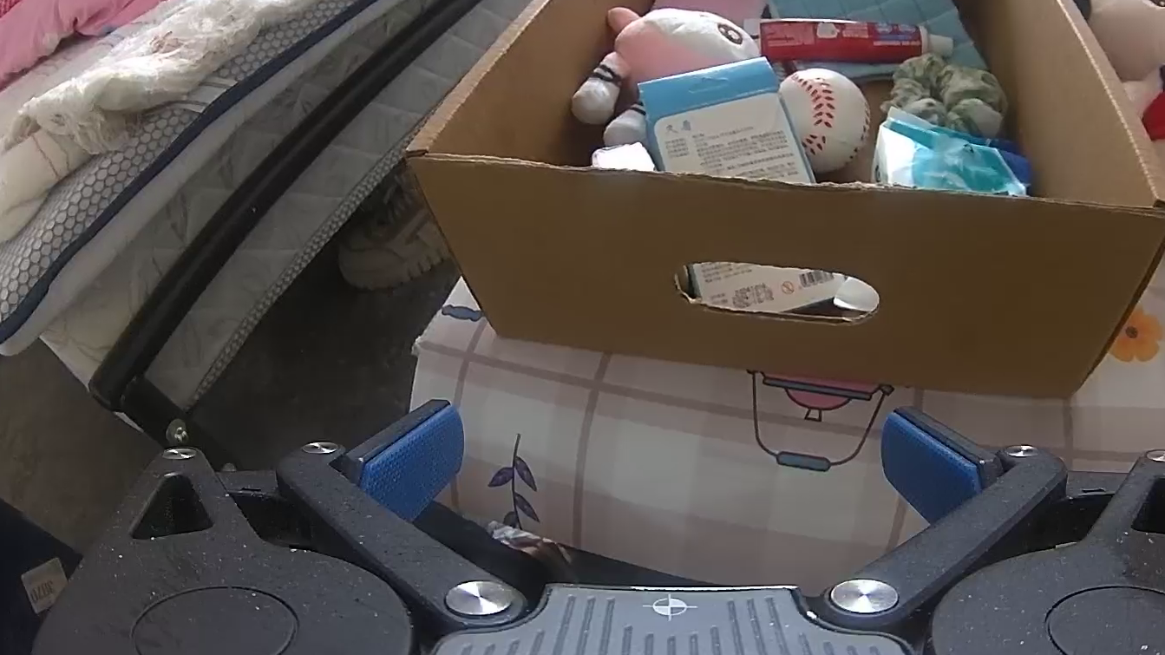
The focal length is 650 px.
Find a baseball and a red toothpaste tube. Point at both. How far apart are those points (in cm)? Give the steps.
Baseball: pixel (833, 113), depth: about 31.8 cm
Red toothpaste tube: pixel (851, 41), depth: about 41.1 cm
Gap in the image plane: about 8.2 cm
Depth gap = 41.1 - 31.8 = 9.3 cm
Total distance = sqrt(gap in the image plane^2 + depth gap^2) = sqrt(8.2^2 + 9.3^2) = 12.4 cm
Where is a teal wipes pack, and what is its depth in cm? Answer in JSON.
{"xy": [945, 159], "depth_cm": 28.2}
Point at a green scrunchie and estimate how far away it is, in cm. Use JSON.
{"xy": [945, 86], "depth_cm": 36.4}
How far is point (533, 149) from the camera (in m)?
0.310
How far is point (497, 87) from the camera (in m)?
0.274
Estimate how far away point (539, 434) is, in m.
0.286
